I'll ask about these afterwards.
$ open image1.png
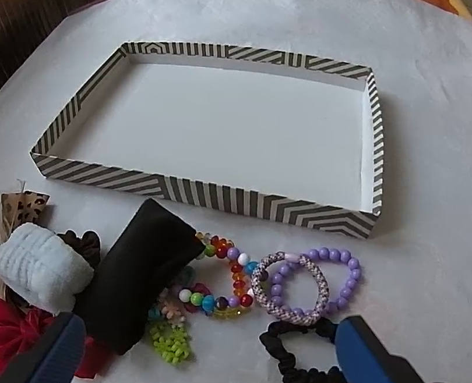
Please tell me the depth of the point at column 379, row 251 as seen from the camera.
Looking through the camera, the point at column 379, row 251 is about 282 mm away.

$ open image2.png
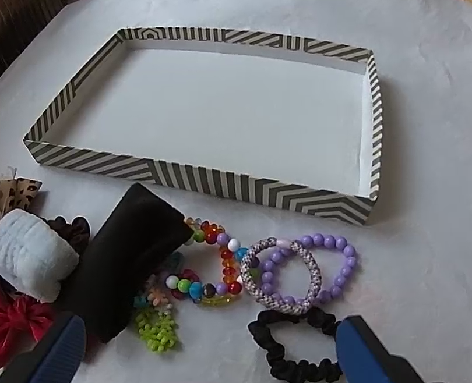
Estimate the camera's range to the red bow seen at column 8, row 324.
The estimated depth of the red bow seen at column 8, row 324 from the camera is 214 mm.

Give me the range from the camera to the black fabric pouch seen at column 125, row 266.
The range from the camera to the black fabric pouch seen at column 125, row 266 is 223 mm.

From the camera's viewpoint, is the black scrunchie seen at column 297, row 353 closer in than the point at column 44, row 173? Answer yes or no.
yes

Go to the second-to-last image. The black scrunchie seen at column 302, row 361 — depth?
By my estimate, the black scrunchie seen at column 302, row 361 is 226 mm from the camera.

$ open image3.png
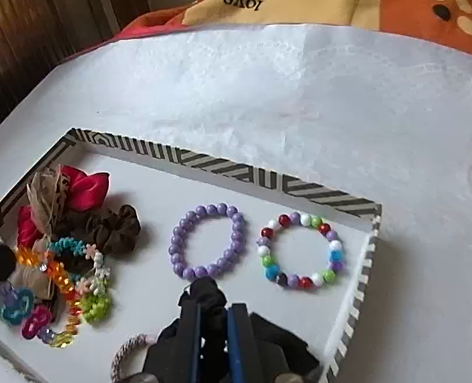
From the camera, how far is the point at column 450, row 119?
The distance from the camera to the point at column 450, row 119 comes out to 319 mm.

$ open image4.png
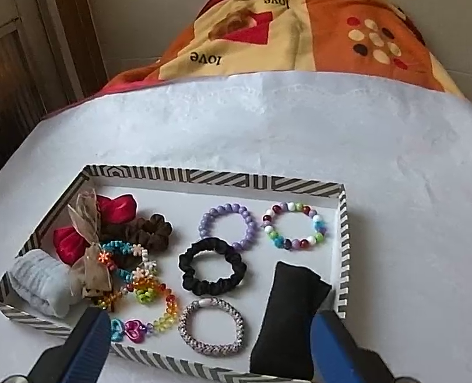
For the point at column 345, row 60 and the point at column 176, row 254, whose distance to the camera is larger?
Out of the point at column 345, row 60 and the point at column 176, row 254, the one further from the camera is the point at column 345, row 60.

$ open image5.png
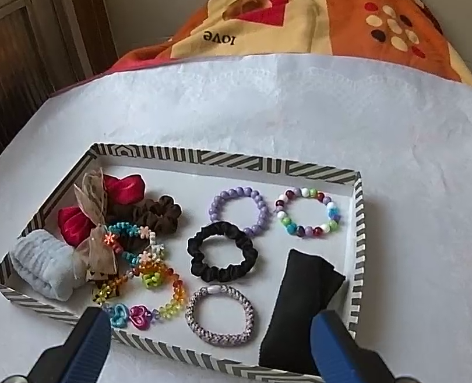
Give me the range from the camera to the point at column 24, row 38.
Relative to the camera, the point at column 24, row 38 sits at a depth of 618 mm.

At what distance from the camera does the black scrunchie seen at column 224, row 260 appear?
The black scrunchie seen at column 224, row 260 lies at roughly 333 mm from the camera.

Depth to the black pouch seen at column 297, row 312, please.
The scene depth at the black pouch seen at column 297, row 312 is 256 mm.

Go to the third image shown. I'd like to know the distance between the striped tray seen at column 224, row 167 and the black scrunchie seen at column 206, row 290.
The distance of the striped tray seen at column 224, row 167 from the black scrunchie seen at column 206, row 290 is about 190 mm.

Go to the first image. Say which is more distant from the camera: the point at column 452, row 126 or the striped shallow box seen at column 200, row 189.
Of the point at column 452, row 126 and the striped shallow box seen at column 200, row 189, the one with the larger depth is the point at column 452, row 126.

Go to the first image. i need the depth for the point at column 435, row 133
The point at column 435, row 133 has a depth from the camera of 378 mm.

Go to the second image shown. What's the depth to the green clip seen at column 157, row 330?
Measured from the camera, the green clip seen at column 157, row 330 is 227 mm away.

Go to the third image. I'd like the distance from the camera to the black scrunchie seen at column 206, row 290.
The depth of the black scrunchie seen at column 206, row 290 is 125 mm.

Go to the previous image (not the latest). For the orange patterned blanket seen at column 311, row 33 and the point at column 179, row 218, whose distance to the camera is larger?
Seen from the camera, of the orange patterned blanket seen at column 311, row 33 and the point at column 179, row 218 the further one is the orange patterned blanket seen at column 311, row 33.

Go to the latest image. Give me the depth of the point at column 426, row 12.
Along the camera's viewing axis, the point at column 426, row 12 is 606 mm out.

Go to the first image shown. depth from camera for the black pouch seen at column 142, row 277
The estimated depth of the black pouch seen at column 142, row 277 from the camera is 229 mm.

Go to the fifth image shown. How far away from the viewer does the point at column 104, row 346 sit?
Along the camera's viewing axis, the point at column 104, row 346 is 101 mm out.

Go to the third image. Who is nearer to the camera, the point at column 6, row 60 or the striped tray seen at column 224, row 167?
Measured from the camera, the closer of the point at column 6, row 60 and the striped tray seen at column 224, row 167 is the striped tray seen at column 224, row 167.

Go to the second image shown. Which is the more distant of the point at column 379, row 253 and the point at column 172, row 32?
Between the point at column 379, row 253 and the point at column 172, row 32, the more distant from the lens is the point at column 172, row 32.

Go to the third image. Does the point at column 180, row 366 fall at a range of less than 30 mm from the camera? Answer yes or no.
no

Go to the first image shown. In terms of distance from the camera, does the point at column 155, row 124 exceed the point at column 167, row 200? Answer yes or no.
yes

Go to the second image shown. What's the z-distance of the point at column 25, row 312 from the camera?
The distance from the camera to the point at column 25, row 312 is 219 mm.

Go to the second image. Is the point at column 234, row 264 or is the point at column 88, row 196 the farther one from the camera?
Between the point at column 88, row 196 and the point at column 234, row 264, the one that lies farther from the camera is the point at column 88, row 196.

